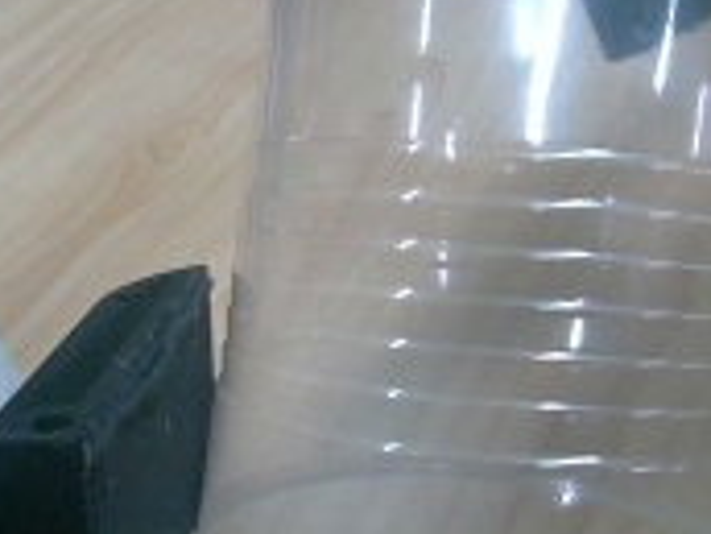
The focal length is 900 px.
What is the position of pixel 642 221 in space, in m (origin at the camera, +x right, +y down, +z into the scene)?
(0.025, -0.004, 0.078)

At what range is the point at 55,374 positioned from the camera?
3.19 inches

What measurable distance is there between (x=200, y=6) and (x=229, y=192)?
0.114 m

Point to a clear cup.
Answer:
(518,324)

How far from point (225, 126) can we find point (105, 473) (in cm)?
24.5

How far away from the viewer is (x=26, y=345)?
0.816 feet

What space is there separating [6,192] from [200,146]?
6.3 centimetres

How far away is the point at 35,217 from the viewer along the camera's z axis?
285mm

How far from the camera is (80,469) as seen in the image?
0.229ft

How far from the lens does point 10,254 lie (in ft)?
0.901

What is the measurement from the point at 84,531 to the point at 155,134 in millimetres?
251

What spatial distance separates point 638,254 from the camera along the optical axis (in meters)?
0.078

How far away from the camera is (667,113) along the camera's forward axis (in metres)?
0.079

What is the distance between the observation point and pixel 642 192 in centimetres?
7.8

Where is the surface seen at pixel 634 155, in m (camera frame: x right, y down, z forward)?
(0.025, -0.010, 0.079)
